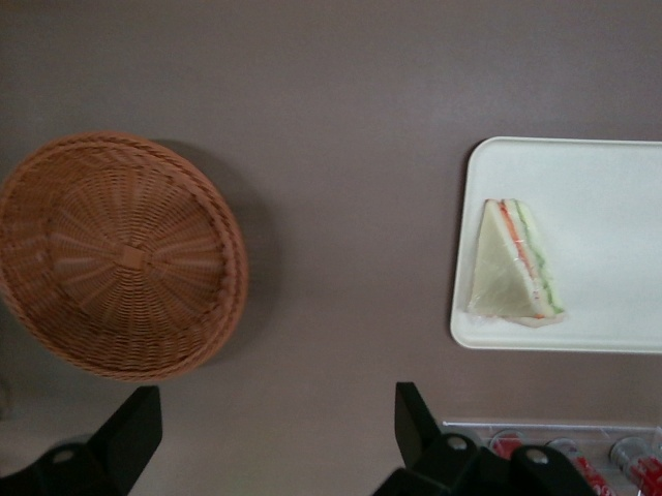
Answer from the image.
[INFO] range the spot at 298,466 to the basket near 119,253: 15.2 in
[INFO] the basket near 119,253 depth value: 19.2 in
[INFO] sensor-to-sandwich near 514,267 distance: 17.5 in
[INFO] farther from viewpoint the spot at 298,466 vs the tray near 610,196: The spot at 298,466
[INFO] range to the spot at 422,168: 18.5 in
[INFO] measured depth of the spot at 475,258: 19.5 in
